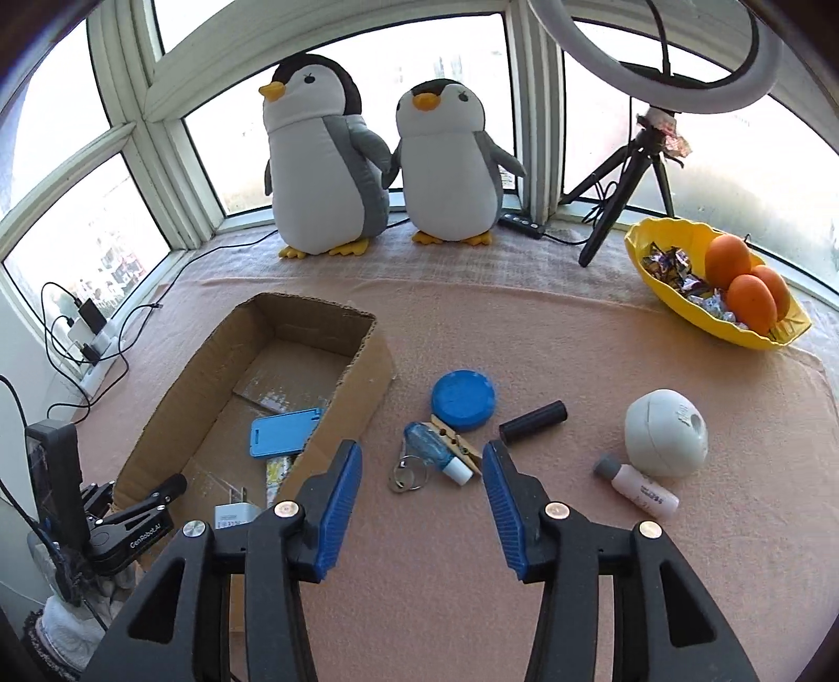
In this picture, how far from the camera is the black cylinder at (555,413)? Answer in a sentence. Measured from the camera, the black cylinder at (555,413) is 22.1 cm away.
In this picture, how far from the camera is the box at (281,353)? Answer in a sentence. Measured from the camera, the box at (281,353) is 31.4 cm away.
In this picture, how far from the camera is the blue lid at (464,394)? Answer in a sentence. Measured from the camera, the blue lid at (464,394) is 24.4 cm away.
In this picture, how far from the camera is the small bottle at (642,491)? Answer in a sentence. Measured from the camera, the small bottle at (642,491) is 16.8 cm away.
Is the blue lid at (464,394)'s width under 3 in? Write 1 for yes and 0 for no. 1
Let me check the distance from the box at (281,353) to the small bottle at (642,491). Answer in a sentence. As the crow flies, the box at (281,353) to the small bottle at (642,491) is 34.1 cm.
